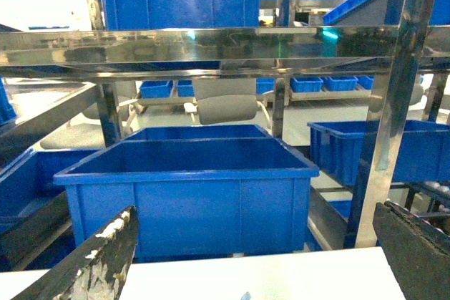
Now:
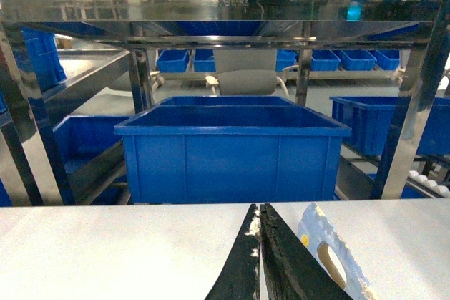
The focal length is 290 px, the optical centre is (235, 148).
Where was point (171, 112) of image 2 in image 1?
[135, 148]
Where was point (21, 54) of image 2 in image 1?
out of view
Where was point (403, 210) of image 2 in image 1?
[378, 260]
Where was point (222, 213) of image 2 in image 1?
[174, 272]
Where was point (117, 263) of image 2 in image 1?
out of view
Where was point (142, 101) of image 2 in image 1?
[112, 133]
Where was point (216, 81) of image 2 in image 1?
[194, 109]
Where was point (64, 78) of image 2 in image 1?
[13, 117]
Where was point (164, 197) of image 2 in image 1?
hidden
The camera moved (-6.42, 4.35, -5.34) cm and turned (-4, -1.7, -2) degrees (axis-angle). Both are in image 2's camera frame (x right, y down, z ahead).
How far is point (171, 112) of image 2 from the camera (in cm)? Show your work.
Same point in image 1: (135, 148)
Lens distortion: small
Without the rotation = (135, 148) rotated by (4, 1.7, 2) degrees = (145, 125)
Parallax in x = 145 − 171 = -26 px
Pixels from centre = 145 − 235 = -90 px
Depth = (focal length × move right − pixels from centre × move ahead) / parallax = (290 × (-6.42) − (-90) × (-5.34)) / (-26) = (-1861.8 − 480.6) / (-26) = -2342.4 / (-26) = 90.1 cm
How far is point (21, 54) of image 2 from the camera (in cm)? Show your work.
Same point in image 1: out of view, so can't triangulate
Depth by eye ≈ 42.5 cm
